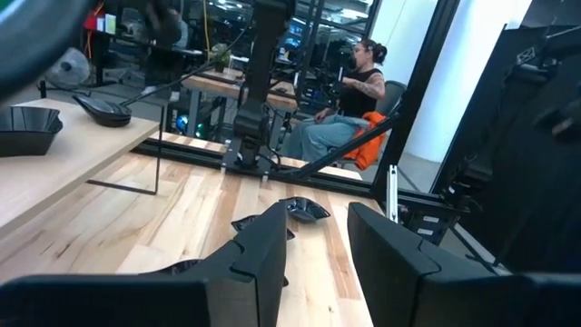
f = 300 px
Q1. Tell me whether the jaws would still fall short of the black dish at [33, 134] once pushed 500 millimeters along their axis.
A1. No.

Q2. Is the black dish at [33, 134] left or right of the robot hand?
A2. Left.

